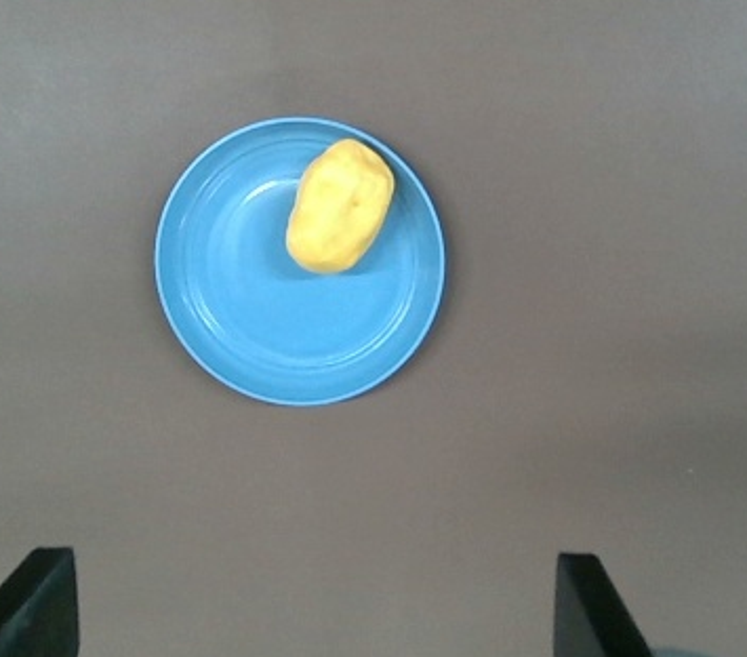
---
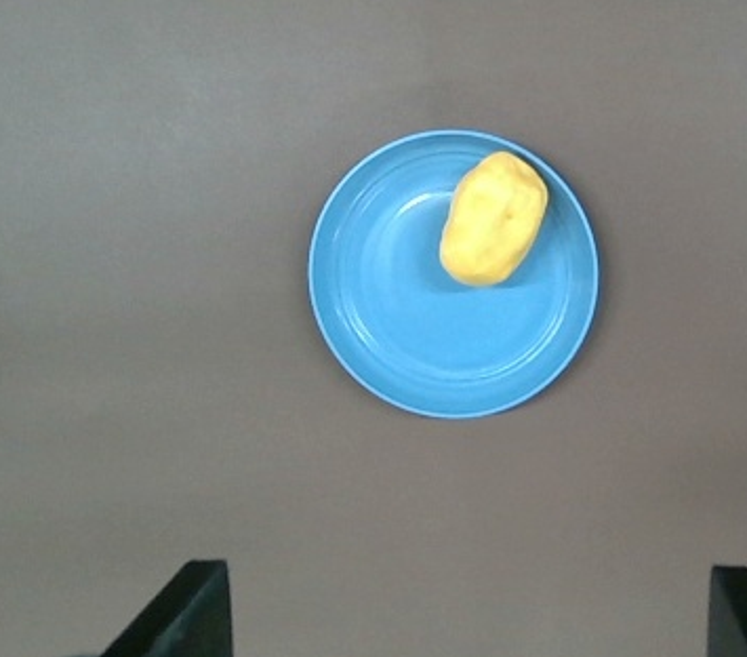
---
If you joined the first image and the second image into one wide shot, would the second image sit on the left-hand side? yes
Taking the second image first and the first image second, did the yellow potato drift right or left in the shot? left
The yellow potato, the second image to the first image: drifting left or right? left
